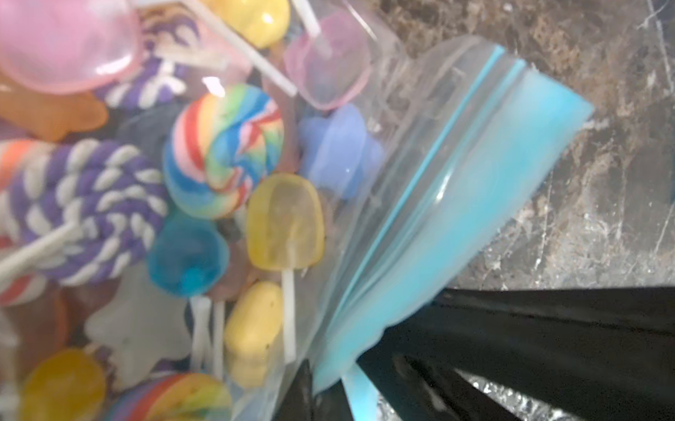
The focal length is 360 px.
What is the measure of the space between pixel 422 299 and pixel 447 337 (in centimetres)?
1.0

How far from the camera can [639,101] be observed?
189 millimetres

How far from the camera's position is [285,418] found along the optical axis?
7.7 cm

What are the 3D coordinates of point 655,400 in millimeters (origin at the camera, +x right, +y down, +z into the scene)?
(49, 27, 63)

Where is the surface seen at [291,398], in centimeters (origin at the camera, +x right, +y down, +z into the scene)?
(-1.0, 3.8, 8.2)

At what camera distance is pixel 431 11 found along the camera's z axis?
115mm

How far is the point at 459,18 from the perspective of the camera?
0.398ft

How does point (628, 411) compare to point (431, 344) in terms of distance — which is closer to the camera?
point (628, 411)

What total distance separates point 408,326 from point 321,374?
2.3cm

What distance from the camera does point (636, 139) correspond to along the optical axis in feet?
0.639

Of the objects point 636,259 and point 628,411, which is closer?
point 628,411

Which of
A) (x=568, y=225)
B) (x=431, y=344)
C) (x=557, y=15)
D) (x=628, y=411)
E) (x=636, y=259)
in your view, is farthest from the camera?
(x=636, y=259)

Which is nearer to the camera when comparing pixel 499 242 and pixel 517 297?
pixel 517 297

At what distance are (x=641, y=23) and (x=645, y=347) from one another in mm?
175

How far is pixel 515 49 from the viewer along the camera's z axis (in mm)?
138

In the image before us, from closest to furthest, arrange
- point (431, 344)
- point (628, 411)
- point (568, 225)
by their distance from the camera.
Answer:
point (628, 411) < point (431, 344) < point (568, 225)

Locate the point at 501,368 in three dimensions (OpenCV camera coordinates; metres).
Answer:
(0.033, 0.030, 0.080)

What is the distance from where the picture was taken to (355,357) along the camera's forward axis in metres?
0.096

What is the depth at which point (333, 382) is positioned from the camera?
8.8 cm

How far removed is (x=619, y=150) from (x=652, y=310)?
13.8 cm

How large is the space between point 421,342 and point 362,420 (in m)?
0.052

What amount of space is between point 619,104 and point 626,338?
0.150m

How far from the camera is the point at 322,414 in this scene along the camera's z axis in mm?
79
